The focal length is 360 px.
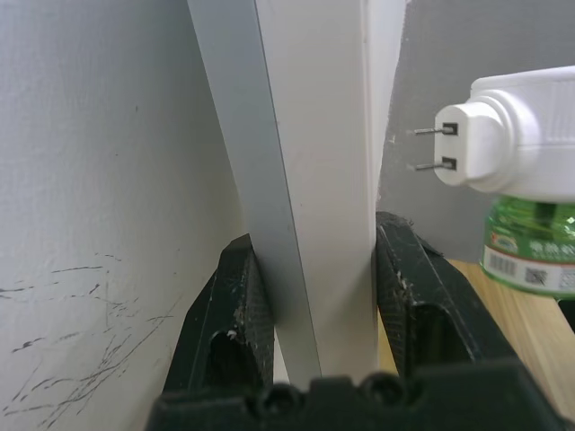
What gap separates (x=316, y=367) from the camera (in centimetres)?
9.3

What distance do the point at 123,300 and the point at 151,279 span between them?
0.012 metres

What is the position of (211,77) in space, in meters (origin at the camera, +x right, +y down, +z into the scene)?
(-0.014, -0.025, 0.063)

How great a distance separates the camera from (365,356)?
0.304 ft

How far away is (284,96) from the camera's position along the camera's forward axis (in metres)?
0.063

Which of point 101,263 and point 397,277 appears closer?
point 397,277

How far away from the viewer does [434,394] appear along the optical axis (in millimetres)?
55

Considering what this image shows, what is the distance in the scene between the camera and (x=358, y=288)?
8.2 centimetres

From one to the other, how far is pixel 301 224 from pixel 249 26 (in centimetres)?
3.8

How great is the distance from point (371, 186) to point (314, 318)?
0.036 m

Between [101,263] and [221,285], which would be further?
[101,263]

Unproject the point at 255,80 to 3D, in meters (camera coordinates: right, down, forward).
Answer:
(-0.006, -0.024, 0.062)

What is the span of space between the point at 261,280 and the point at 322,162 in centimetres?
3.3

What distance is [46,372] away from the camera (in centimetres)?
9.5

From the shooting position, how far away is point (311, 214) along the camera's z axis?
0.237 ft

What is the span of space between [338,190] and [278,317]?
0.039 m

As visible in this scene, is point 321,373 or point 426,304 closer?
point 426,304

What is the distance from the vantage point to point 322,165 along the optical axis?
0.067m

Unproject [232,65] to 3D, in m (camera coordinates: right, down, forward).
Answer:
(-0.010, -0.026, 0.061)

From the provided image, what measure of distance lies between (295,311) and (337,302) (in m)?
0.011

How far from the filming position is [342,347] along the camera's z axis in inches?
3.53
